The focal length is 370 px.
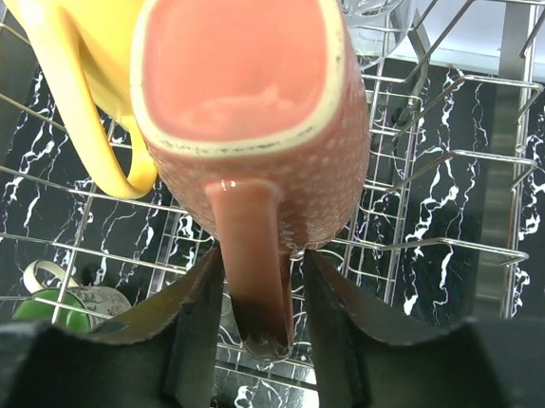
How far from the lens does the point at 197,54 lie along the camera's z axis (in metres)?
0.081

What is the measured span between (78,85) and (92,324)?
366 millimetres

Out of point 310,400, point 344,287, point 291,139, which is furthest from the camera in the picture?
point 310,400

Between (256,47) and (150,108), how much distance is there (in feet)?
0.086

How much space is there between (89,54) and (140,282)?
0.450m

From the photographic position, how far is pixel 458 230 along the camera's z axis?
0.496 m

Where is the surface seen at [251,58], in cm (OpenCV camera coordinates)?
(-0.5, -3.1, 7.9)

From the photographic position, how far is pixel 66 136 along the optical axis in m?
0.579

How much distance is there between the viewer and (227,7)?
0.082 meters

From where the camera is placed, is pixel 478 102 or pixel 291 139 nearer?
pixel 291 139

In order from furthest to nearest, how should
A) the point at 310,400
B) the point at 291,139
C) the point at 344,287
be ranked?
the point at 310,400 > the point at 344,287 > the point at 291,139

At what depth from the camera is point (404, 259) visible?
0.495 m

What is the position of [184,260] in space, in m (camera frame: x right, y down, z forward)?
(-0.124, 0.080, 0.521)

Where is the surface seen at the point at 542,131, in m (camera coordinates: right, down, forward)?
(0.371, -0.100, 0.513)

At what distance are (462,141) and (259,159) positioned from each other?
522 mm

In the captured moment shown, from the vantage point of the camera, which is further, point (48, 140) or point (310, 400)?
point (48, 140)

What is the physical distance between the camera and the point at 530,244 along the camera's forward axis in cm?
48.4

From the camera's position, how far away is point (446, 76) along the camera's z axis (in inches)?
21.34

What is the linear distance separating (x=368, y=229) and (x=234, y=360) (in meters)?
0.252

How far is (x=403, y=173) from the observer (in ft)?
1.700

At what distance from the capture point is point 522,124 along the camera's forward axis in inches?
5.88

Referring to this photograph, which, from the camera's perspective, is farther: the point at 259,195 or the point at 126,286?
the point at 126,286

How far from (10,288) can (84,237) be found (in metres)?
0.134
